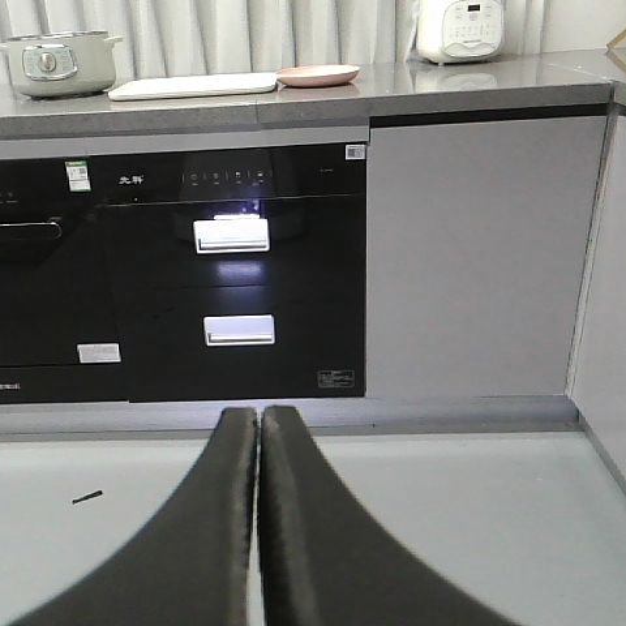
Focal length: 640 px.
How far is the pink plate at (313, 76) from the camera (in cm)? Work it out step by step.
Real size ~ 18.0 cm
Endpoints: (277, 76), (355, 76)
Size in the image = 355 - 277 = 78 px
Depth = focal length * real size / size in the image = 640 * 18.0 / 78 = 147.7 cm
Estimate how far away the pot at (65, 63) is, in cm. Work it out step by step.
Real size ~ 23.3 cm
Endpoints: (10, 68), (112, 60)
Size in the image = sqrt((112 - 10)**2 + (68 - 60)**2) = 102 px
Depth = focal length * real size / size in the image = 640 * 23.3 / 102 = 146.2 cm
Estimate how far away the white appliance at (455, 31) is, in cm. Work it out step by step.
Real size ~ 21.1 cm
Endpoints: (417, 31), (502, 31)
Size in the image = 502 - 417 = 85 px
Depth = focal length * real size / size in the image = 640 * 21.1 / 85 = 158.9 cm
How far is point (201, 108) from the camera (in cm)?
129.0
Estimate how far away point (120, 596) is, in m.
0.062
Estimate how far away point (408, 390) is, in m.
1.565
